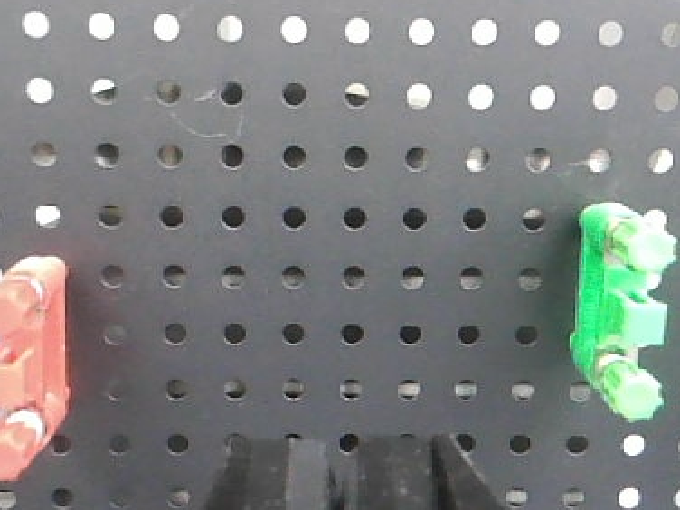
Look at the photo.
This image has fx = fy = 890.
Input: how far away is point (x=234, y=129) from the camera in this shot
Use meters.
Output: 0.235 meters.
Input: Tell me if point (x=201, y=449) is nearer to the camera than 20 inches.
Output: Yes.
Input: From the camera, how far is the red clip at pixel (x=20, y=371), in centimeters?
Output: 20.5 centimeters.
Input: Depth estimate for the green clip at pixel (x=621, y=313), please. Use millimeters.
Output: 210 millimeters.
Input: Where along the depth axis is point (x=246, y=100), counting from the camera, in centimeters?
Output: 23.4 centimeters.
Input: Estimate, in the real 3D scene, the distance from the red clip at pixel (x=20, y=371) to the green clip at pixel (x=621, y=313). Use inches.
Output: 5.5 inches.
